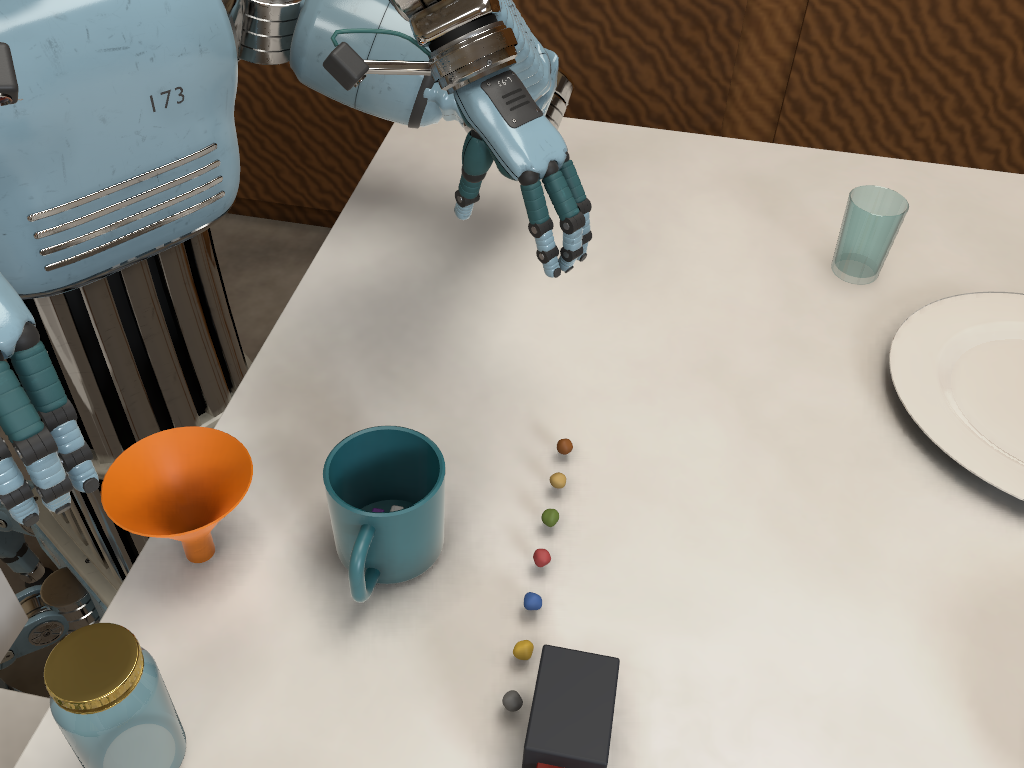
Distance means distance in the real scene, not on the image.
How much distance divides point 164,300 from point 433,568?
1.637ft

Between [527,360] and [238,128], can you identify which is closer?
[527,360]

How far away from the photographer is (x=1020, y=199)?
3.793 ft

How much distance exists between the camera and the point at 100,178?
2.741 ft

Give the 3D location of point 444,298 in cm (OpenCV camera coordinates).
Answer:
(-6.9, -8.8, 97.2)

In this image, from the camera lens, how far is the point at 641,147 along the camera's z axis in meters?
1.214

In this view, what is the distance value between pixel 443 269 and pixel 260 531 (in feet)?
1.230

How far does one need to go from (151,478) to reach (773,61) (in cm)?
157.7

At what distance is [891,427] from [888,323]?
0.155m

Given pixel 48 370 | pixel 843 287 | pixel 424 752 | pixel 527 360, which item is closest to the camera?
pixel 48 370

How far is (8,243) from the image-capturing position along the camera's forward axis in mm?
817

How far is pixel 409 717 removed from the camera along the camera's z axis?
2.094 feet

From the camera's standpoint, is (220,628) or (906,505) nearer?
(220,628)

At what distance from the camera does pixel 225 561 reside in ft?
2.378

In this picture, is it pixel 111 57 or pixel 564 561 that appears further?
pixel 111 57

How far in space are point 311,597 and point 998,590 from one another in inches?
20.72

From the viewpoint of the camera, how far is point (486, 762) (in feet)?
2.026

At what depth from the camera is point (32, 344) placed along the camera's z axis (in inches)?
15.90

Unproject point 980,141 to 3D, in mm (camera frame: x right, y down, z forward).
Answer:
(934, -484, 1888)

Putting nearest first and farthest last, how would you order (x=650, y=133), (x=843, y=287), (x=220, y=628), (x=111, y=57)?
1. (x=220, y=628)
2. (x=111, y=57)
3. (x=843, y=287)
4. (x=650, y=133)

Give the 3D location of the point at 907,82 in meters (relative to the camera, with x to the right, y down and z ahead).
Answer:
(0.768, -0.585, 1.837)

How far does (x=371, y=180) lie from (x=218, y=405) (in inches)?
12.70

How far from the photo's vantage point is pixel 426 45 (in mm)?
662
